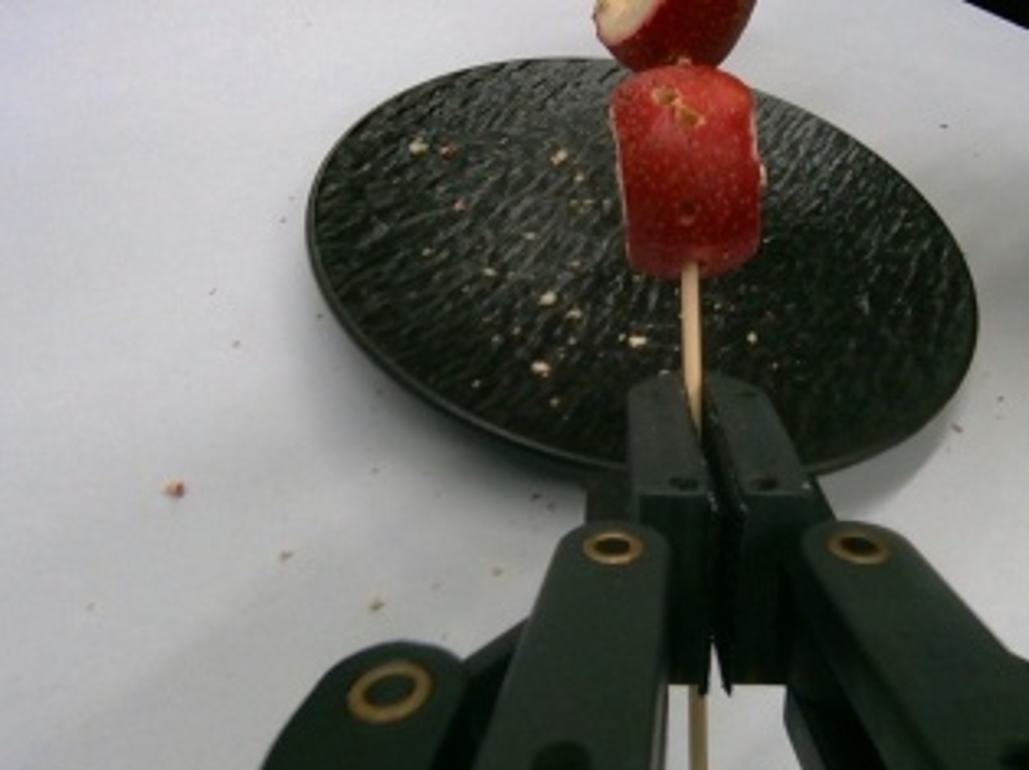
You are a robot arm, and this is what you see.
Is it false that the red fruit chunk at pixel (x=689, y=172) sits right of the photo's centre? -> no
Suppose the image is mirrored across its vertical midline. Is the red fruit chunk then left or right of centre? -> left
